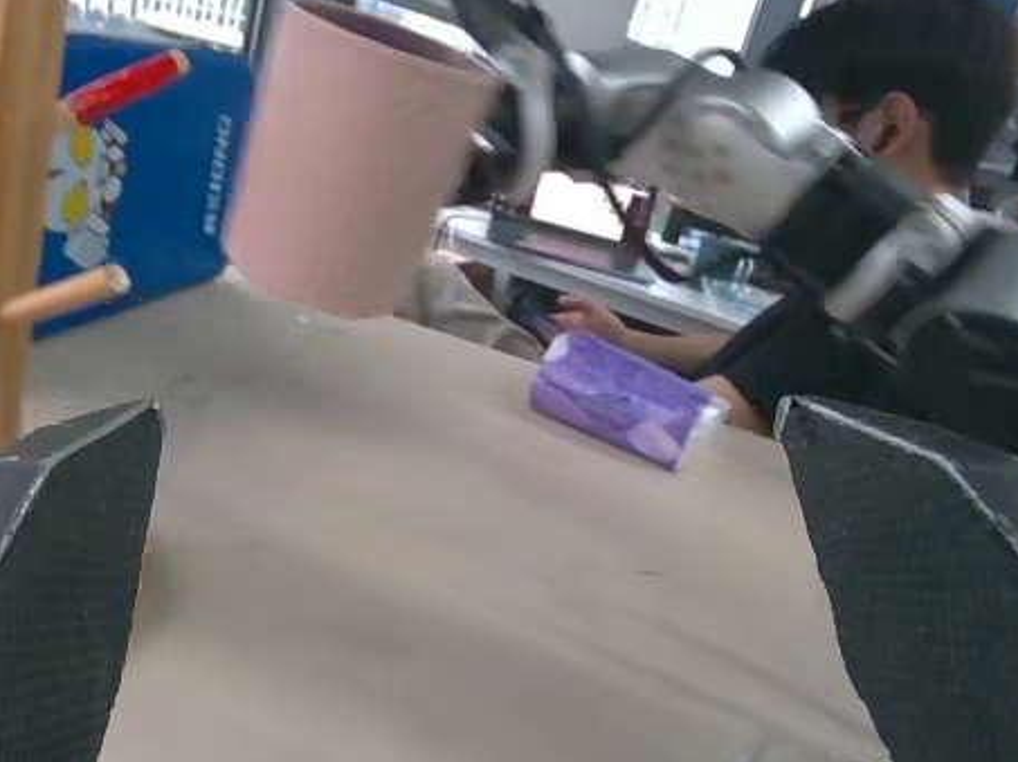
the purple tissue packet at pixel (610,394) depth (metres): 0.655
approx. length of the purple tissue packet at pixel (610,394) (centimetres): 12.4
